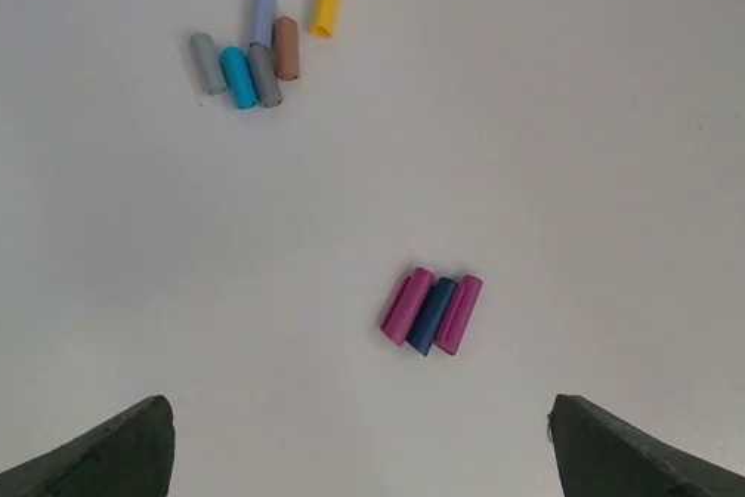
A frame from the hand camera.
Measure the sideways offset of the brown cap seen at column 287, row 27 from the jaws.
Left by 0.042 m.
Need depth of the grey pen cap seen at column 256, row 56 from the camera.
0.333 m.
In order to align with the grey pen cap seen at column 256, row 56, should the arm translate left or right?
Left.
